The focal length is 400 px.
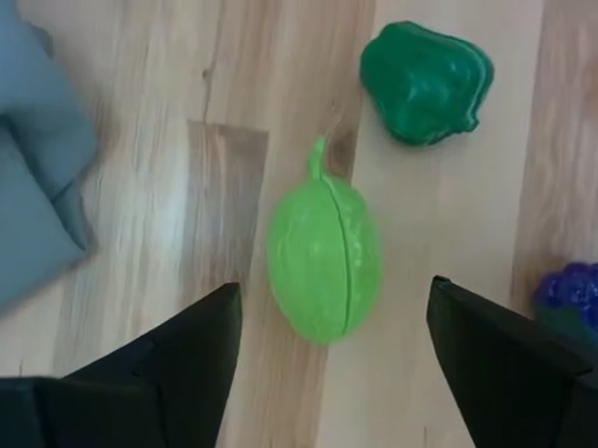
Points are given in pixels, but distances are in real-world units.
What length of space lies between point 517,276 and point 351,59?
0.455 feet

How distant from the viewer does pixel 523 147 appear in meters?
0.208

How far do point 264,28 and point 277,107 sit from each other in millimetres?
41

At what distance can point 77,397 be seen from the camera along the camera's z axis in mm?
41

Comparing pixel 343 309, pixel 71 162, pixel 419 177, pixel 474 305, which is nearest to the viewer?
pixel 474 305

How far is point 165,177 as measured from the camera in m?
0.197

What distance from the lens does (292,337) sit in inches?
7.76

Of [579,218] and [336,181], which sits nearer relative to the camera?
[336,181]

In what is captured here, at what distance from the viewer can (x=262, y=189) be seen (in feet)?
0.653

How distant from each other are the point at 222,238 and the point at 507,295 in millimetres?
146

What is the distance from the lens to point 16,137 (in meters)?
0.165

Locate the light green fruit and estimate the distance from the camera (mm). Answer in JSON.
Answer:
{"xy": [324, 260], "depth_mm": 156}

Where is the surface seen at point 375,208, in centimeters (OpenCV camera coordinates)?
(3.8, -0.8, 20.2)

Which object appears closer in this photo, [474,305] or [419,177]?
[474,305]

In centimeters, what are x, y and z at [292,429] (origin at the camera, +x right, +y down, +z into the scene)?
(-0.3, 10.1, 19.5)

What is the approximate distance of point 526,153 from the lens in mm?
208

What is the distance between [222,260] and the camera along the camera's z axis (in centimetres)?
19.7

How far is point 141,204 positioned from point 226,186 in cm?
4.2
